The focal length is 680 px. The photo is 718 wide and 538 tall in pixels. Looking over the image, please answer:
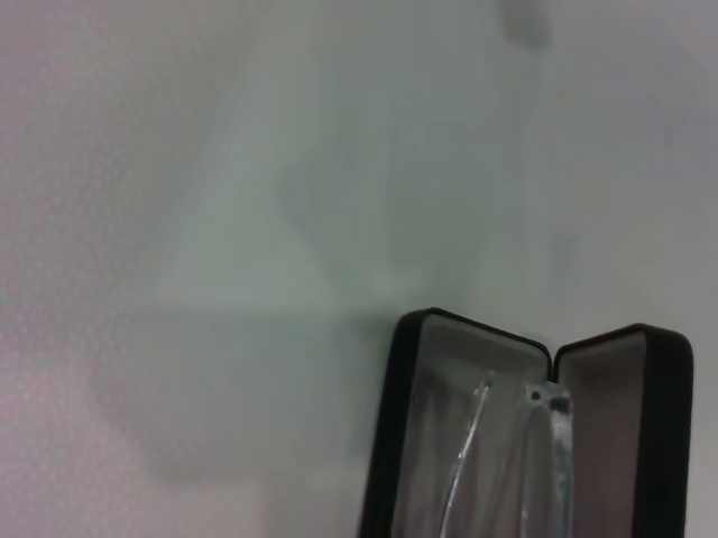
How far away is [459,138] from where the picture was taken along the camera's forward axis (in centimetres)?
26.8

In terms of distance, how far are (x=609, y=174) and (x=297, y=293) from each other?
0.181 meters

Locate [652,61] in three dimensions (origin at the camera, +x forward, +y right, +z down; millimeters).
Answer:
(355, 148, -109)

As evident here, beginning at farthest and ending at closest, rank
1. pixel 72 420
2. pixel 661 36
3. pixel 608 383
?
1. pixel 661 36
2. pixel 608 383
3. pixel 72 420

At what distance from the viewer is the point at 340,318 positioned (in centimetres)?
22.6

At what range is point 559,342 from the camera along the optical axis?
28.9 cm

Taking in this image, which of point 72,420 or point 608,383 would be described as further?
point 608,383

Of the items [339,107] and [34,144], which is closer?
[34,144]

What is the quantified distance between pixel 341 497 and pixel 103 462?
0.248 ft

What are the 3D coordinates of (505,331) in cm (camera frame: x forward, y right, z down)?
(27.2, 5.6, 2.4)

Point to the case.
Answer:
(393, 450)

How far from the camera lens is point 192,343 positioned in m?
0.196

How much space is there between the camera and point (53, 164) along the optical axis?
0.180 m

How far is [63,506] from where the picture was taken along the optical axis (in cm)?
17.1

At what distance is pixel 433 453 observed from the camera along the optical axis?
235 millimetres

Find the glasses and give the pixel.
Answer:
(544, 458)

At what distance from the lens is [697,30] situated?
0.384 metres

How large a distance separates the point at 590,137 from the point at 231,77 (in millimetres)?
180

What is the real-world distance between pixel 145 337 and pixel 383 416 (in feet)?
0.280
